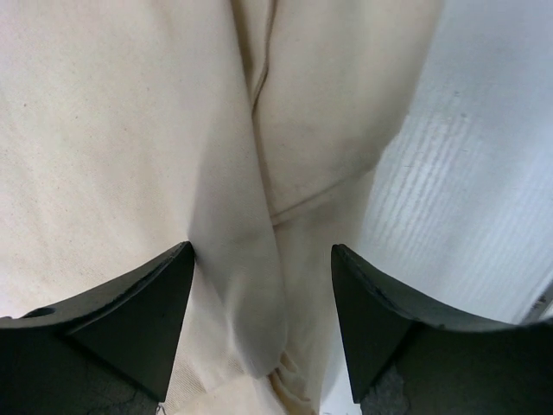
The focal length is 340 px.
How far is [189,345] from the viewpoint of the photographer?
0.585ft

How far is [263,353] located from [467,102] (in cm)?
16.0

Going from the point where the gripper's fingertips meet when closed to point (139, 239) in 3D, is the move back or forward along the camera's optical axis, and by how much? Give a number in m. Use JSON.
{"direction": "forward", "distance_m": 0.023}

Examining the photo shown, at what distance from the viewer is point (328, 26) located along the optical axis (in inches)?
5.10

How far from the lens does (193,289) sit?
6.65 inches

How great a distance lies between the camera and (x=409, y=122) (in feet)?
0.582

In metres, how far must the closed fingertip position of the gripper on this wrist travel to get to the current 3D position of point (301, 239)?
0.021

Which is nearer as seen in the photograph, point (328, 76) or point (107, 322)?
point (107, 322)

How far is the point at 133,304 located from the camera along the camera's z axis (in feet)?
0.285

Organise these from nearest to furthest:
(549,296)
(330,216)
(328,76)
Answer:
(328,76), (330,216), (549,296)

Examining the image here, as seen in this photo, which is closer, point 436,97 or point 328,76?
point 328,76

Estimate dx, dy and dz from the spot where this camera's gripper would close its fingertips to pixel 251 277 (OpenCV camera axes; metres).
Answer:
(-0.005, 0.013, 0.003)

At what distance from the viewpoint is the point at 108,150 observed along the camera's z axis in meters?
0.162

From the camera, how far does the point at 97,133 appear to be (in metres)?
0.160

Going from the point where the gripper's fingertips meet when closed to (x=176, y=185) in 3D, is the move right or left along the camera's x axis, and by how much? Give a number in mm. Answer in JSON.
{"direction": "left", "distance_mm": 41}

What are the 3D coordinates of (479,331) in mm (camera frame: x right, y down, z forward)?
(25, 15, 41)

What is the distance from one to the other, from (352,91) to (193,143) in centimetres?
7.0

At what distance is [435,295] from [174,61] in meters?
0.187

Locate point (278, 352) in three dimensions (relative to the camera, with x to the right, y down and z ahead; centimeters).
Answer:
(0.2, 6.8, 16.4)

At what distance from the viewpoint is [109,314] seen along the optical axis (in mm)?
75

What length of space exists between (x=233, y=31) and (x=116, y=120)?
70 mm

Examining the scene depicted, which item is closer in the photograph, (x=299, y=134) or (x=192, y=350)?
(x=299, y=134)

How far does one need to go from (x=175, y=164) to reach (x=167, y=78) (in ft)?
0.123

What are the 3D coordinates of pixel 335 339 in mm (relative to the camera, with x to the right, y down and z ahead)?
(39, 81, 216)

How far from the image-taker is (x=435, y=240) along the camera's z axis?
192mm

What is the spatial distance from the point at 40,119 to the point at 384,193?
0.585 ft

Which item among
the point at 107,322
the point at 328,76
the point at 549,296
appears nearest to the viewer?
the point at 107,322
